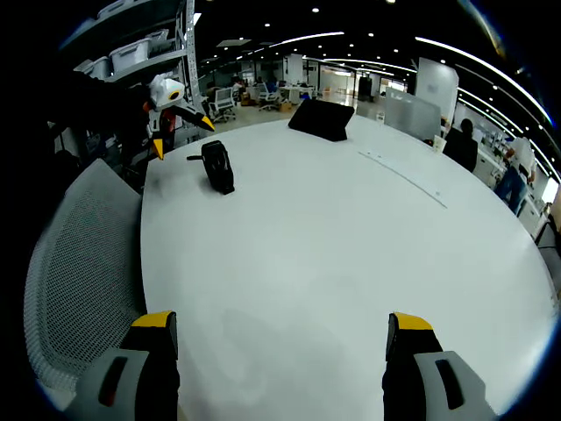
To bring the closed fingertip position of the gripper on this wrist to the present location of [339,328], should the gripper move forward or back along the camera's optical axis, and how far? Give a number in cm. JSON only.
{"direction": "forward", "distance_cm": 4.0}

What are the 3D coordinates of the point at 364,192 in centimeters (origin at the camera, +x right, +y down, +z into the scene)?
(15.6, -5.6, 32.8)

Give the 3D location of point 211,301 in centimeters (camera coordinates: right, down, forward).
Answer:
(-8.2, 9.1, 18.9)

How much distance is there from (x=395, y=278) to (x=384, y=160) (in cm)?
36.2

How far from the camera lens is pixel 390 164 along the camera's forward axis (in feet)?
1.377

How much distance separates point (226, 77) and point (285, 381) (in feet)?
19.413

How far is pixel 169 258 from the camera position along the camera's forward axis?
0.759ft

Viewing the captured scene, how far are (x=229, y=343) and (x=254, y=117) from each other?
388.0cm

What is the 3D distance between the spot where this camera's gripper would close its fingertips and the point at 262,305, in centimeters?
7.3

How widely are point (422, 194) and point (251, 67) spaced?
5909mm

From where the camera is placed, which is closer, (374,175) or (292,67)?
(374,175)

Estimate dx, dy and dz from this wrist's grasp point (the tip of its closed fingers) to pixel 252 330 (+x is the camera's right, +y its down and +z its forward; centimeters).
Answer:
(-3.5, 5.0, 4.2)

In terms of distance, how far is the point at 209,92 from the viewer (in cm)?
308.6

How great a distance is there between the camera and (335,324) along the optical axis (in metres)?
0.169

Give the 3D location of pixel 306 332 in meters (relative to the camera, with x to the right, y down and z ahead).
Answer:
(0.024, 0.113, 0.165)

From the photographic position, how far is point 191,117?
1.171ft

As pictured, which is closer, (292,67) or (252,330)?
(252,330)

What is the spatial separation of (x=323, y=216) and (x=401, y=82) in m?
6.183

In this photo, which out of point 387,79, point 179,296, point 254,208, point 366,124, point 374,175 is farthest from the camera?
point 387,79

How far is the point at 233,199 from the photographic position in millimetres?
321

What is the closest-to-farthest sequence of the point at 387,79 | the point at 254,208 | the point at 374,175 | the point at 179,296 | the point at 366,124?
the point at 179,296 < the point at 254,208 < the point at 374,175 < the point at 366,124 < the point at 387,79

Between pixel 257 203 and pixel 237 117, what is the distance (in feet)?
12.743

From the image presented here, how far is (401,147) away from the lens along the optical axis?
1.726 feet

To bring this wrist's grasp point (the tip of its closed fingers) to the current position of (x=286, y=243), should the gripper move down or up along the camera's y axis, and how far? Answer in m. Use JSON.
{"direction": "up", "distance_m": 0.033}

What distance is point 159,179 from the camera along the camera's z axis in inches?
16.06

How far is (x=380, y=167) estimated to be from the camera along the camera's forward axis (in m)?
0.402
